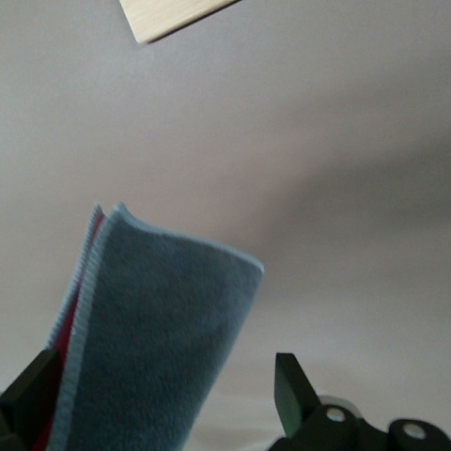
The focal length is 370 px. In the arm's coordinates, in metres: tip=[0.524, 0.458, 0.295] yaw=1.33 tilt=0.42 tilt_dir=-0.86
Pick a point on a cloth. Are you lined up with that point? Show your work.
Cloth: pixel (158, 303)
Going straight down, the gripper lands at: (189, 313)
Offset right in the image: about -0.015 m
Offset up in the image: about 0.009 m
Image right, in the arm's axes = (cos(yaw), sin(yaw)) = (cos(1.33), sin(1.33)) = (0.238, 0.971)
Image up, in the arm's axes = (-sin(yaw), cos(yaw)) = (-0.971, 0.238)
Move = offset right * image right + offset up * image up = -0.015 * (0.238, 0.971) + 0.009 * (-0.971, 0.238) = (-0.012, -0.012) m
Target = tip + move = (0.524, 0.458) + (-0.012, -0.012) = (0.512, 0.446) m
Distance to move = sqrt((-0.012)^2 + (-0.012)^2) = 0.017 m
Lined up (within 0.02 m)? 0.017 < 0.02, so yes
